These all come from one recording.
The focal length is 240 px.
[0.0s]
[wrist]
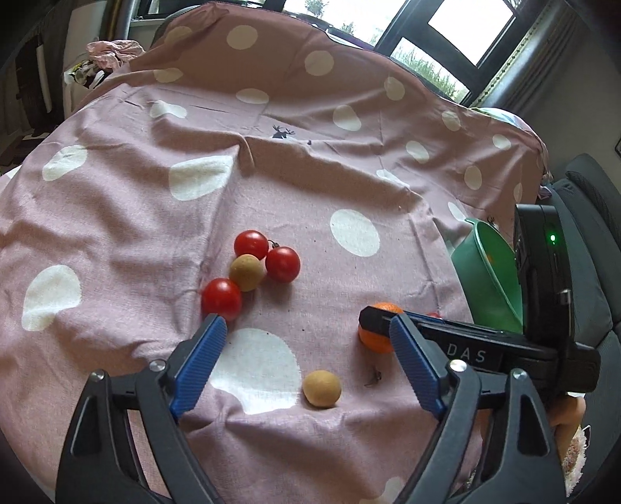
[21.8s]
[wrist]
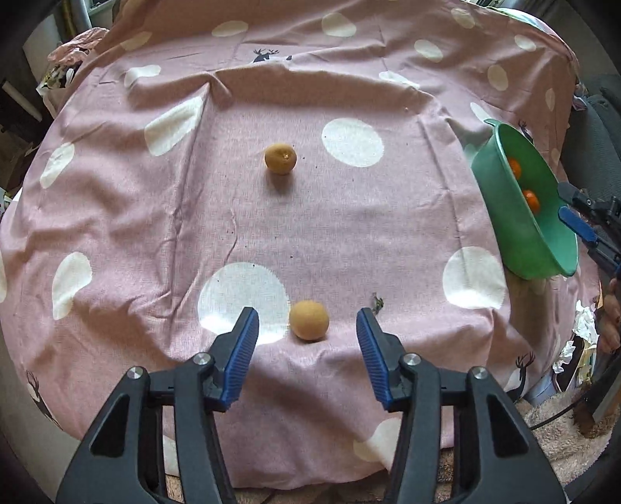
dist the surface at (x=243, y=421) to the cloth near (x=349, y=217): 177 mm.
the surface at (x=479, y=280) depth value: 183 mm.
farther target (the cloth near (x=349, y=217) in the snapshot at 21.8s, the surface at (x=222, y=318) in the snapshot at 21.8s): The cloth near (x=349, y=217) in the snapshot at 21.8s.
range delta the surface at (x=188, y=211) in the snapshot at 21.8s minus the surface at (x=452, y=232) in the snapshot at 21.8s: -40 mm.
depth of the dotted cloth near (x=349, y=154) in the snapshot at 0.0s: 372 mm.
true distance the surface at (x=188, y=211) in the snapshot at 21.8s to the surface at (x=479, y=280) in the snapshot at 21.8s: 257 mm.
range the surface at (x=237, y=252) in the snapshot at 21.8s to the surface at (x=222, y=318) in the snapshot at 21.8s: 50 mm.
